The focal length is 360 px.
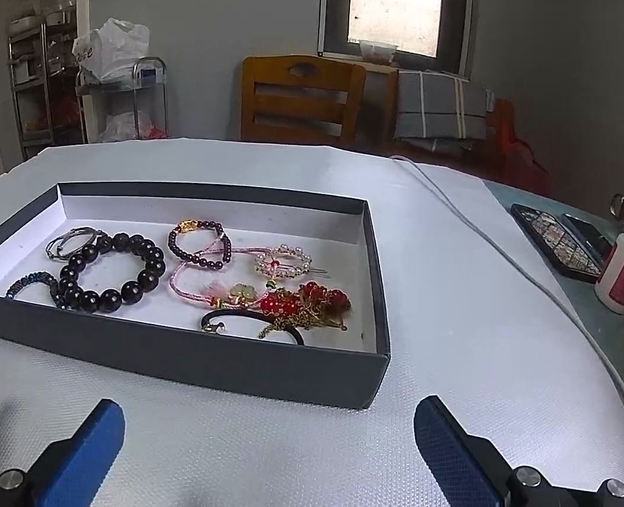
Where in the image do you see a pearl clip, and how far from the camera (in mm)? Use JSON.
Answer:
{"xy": [282, 265], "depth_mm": 261}

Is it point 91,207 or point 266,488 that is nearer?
point 266,488

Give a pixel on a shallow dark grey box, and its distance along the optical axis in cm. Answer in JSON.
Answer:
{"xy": [176, 353], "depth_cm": 15.5}

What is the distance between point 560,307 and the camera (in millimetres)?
270

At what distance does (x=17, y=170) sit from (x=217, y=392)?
57.6 centimetres

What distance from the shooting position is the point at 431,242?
13.11 inches

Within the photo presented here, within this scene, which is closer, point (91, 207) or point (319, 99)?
point (91, 207)

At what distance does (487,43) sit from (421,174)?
917mm

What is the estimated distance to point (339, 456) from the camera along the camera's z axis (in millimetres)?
146

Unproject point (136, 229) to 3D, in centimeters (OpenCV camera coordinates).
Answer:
(-15.4, -2.5, 29.3)

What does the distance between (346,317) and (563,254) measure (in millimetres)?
300

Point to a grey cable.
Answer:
(476, 230)

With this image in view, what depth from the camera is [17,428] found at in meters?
0.122

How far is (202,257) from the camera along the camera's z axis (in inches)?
10.46

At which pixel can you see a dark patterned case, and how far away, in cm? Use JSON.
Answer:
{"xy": [556, 242], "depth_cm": 36.9}

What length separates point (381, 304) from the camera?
0.592ft

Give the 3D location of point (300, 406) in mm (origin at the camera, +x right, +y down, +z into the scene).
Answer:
(-5, 75, 167)

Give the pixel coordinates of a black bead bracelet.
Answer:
(112, 271)

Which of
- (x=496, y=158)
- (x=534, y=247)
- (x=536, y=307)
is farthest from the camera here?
(x=496, y=158)

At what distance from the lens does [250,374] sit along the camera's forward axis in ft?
0.519

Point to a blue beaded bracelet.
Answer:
[32,286]

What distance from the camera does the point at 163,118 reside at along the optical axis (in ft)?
3.903

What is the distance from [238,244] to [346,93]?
1.007 metres
